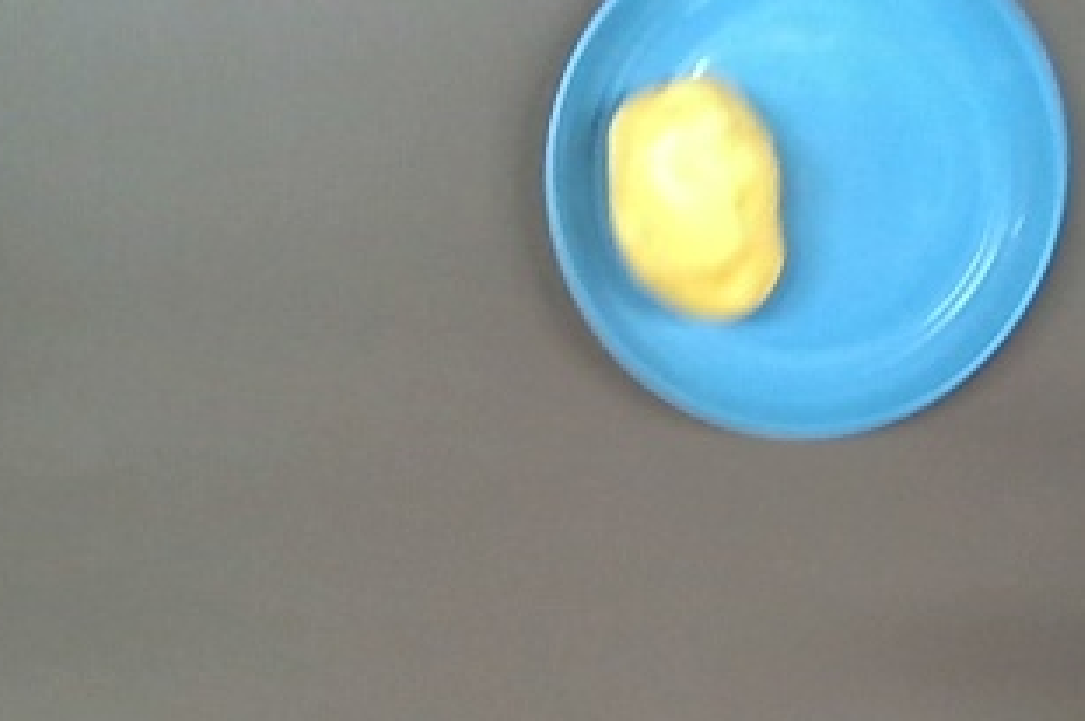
1. What's the potato's width? Reply in plain English.
The real-world width of the potato is close to 0.064 m.
2. What distance is there between the potato seen at x=691, y=197 and the plate seen at x=925, y=190? Reply in plain English.
The segment joining the potato and the plate has a length of 0.102 m.
3. Estimate depth: the potato. Reply in plain English.
The depth of the potato is 0.489 m.
4. Whats the length of the potato
Reply in plain English.
At full length, the potato measures close to 0.090 m.
